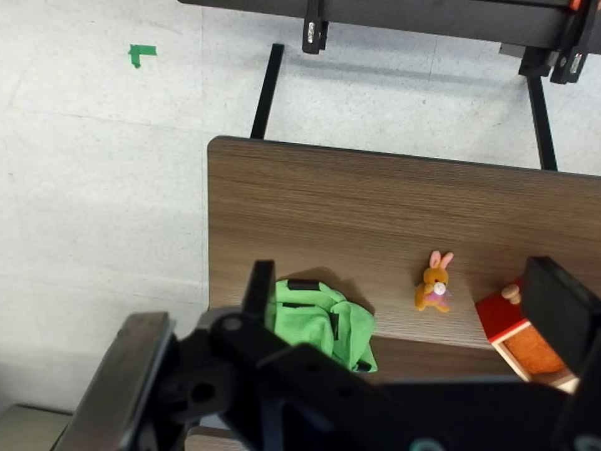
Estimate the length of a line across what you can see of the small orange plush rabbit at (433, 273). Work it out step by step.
Actual size ≈ 8.2 cm
Opposite edges: (431, 305), (436, 250)
Apparent size = √((436 - 431)² + (305 - 250)²) = 55 px
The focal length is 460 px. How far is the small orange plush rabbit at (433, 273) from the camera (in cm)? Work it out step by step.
Distance from the camera = focal length × actual size / apparent size = 460 × 8.2 / 55 = 68.6 cm
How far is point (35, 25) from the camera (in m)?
1.341
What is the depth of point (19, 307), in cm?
186.8
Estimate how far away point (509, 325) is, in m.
0.676
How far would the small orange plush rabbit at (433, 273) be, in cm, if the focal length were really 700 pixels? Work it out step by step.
Distance from the camera = focal length × actual size / apparent size = 700 × 8.2 / 55 = 104.4 cm
